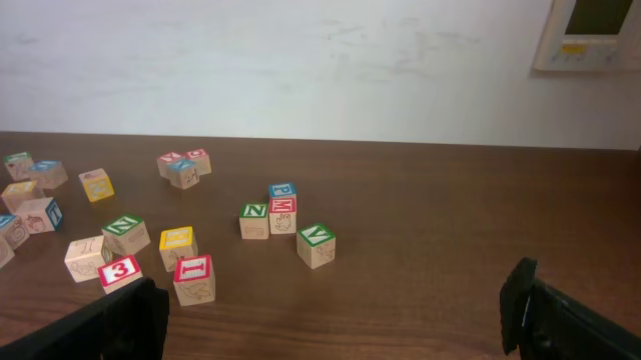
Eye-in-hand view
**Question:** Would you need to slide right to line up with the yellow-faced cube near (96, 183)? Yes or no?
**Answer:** no

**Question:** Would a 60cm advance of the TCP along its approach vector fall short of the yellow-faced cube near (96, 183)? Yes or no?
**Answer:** no

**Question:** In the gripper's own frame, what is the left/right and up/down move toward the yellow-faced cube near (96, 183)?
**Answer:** left: 29.8cm; down: 11.3cm

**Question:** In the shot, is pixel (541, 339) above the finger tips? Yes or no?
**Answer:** no

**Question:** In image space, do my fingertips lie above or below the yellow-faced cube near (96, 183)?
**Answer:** below

